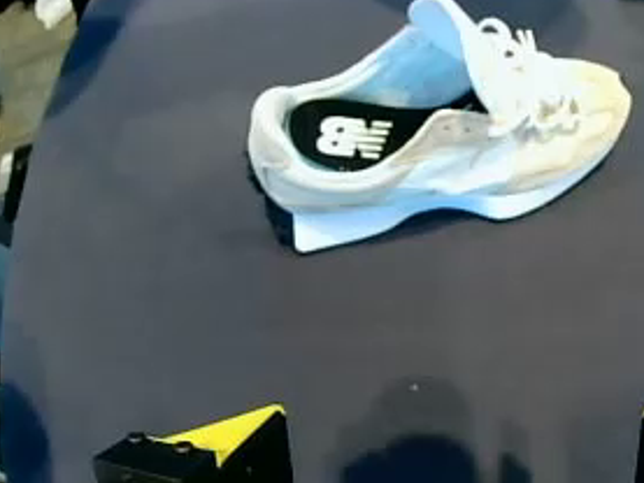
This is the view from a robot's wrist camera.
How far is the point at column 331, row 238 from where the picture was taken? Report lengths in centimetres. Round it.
36 centimetres

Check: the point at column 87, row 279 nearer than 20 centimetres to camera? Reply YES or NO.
NO

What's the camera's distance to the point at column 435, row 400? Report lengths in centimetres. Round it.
32 centimetres

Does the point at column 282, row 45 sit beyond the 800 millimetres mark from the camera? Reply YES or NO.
NO

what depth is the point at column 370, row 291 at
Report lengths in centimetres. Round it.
35 centimetres

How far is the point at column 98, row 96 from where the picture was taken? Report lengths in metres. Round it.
0.48 metres

